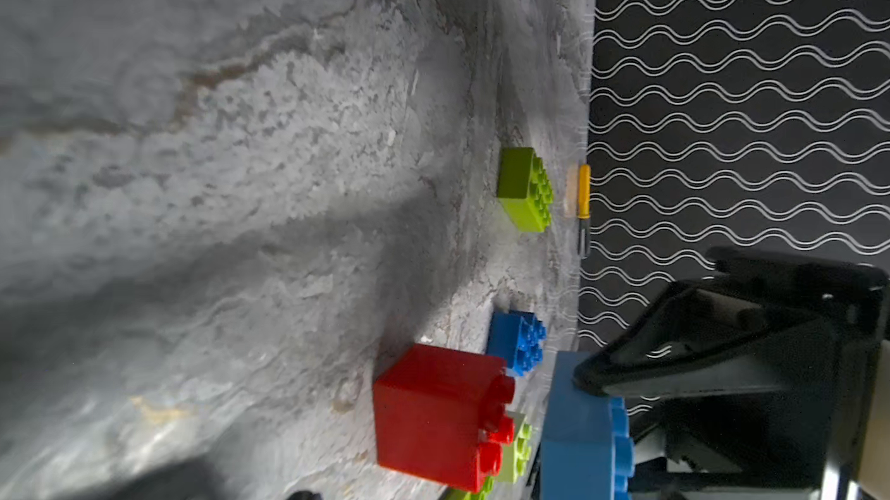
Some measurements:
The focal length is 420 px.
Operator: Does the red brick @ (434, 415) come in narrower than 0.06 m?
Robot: yes
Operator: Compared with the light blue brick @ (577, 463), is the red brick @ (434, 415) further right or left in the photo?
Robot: left
